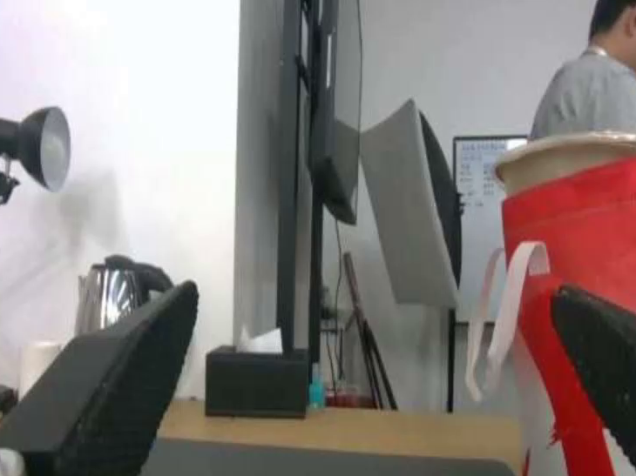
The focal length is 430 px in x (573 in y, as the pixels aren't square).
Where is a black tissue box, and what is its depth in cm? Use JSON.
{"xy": [248, 385], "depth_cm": 84.8}
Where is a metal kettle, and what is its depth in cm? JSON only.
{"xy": [120, 284], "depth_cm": 85.9}
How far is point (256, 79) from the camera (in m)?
1.070
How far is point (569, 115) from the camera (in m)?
1.106
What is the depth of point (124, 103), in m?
0.981
